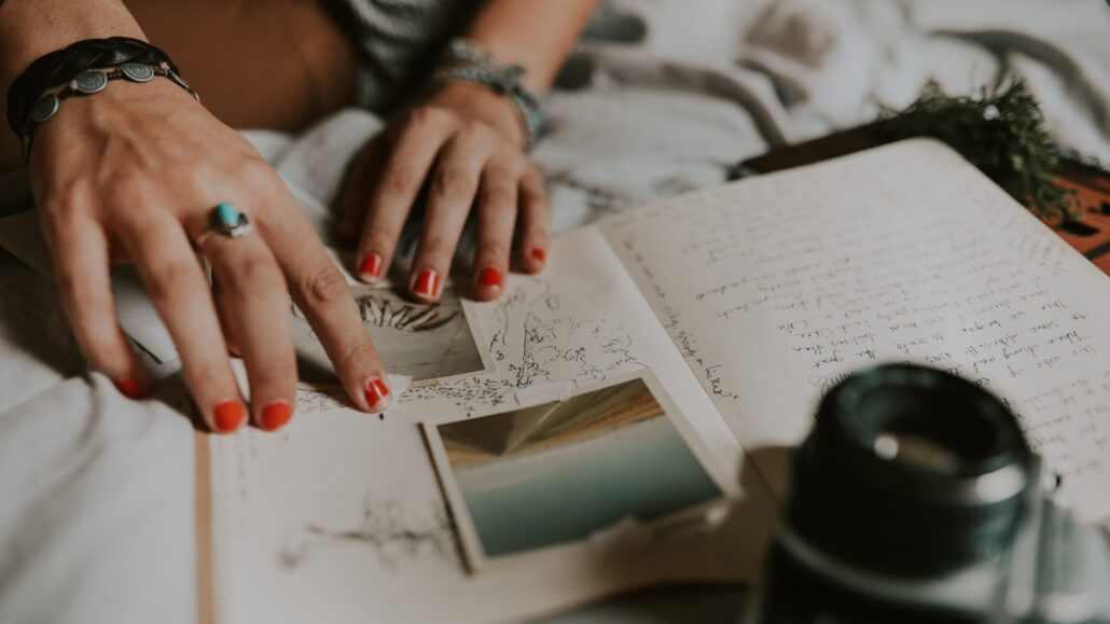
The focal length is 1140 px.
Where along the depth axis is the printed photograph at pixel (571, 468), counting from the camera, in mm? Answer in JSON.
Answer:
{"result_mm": 370}
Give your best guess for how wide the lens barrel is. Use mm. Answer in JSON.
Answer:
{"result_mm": 61}
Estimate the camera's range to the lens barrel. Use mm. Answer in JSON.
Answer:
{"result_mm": 284}
